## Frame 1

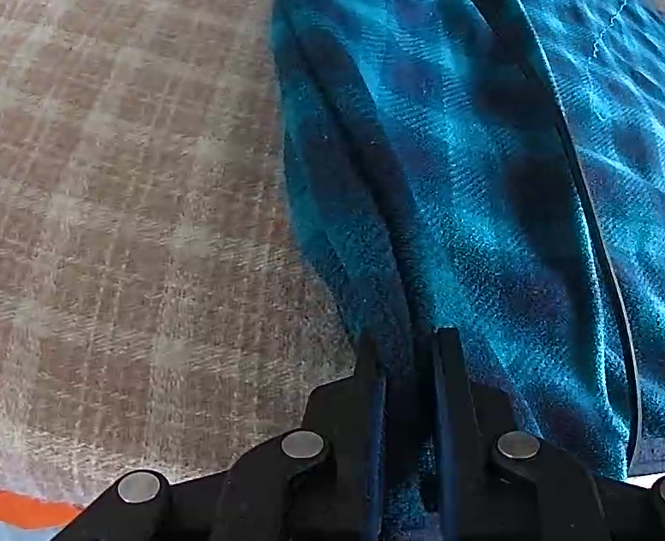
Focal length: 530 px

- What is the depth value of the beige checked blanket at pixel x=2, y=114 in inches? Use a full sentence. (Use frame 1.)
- From the lens, the beige checked blanket at pixel x=2, y=114 is about 7.0 inches away.
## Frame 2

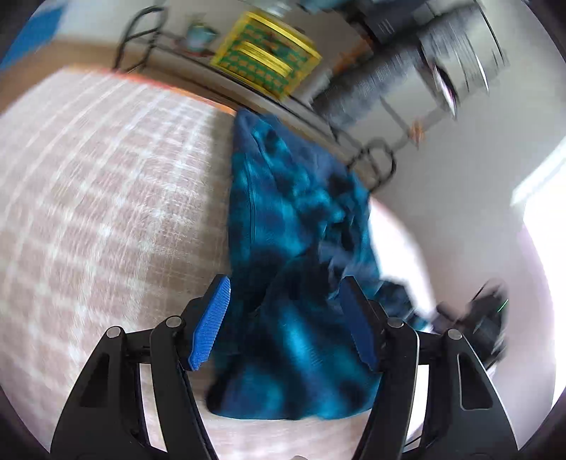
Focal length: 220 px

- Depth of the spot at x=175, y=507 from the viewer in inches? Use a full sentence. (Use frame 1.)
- The camera's distance to the spot at x=175, y=507 comes out to 2.9 inches.
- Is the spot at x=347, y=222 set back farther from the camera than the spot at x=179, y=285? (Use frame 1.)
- nope
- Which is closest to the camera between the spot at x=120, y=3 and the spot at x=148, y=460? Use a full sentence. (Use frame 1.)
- Between the spot at x=120, y=3 and the spot at x=148, y=460, the one that comes first in depth is the spot at x=148, y=460.
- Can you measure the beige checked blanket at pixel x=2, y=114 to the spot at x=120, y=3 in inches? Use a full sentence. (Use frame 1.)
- The distance from the beige checked blanket at pixel x=2, y=114 to the spot at x=120, y=3 is 3.4 inches.
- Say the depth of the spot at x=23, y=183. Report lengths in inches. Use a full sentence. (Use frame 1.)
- The spot at x=23, y=183 lies at roughly 6.6 inches from the camera.
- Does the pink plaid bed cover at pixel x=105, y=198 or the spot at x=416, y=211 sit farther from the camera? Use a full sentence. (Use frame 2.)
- Given the pink plaid bed cover at pixel x=105, y=198 and the spot at x=416, y=211, the farther one from the lens is the spot at x=416, y=211.
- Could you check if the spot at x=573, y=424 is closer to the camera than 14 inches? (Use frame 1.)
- yep
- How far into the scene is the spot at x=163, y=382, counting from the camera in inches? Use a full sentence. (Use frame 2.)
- The camera's distance to the spot at x=163, y=382 comes out to 1.8 inches.
